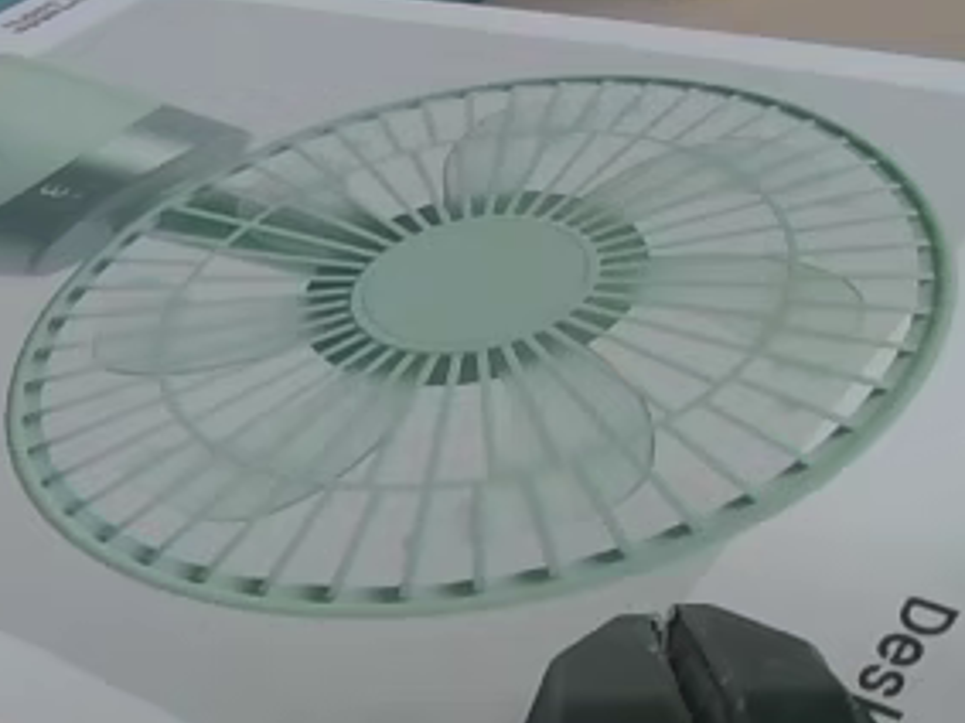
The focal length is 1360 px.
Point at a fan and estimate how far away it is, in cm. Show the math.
Position in the image: (479, 346)
Edges: (8, 429), (945, 263)
Size in the image = √((945 - 8)² + (429 - 263)²) = 952 px
Actual size ≈ 10.7 cm
Distance from the camera = focal length · actual size / size in the image = 1360 · 10.7 / 952 = 15.3 cm
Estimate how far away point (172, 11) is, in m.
0.24
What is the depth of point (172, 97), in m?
0.21
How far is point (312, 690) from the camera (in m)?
0.11
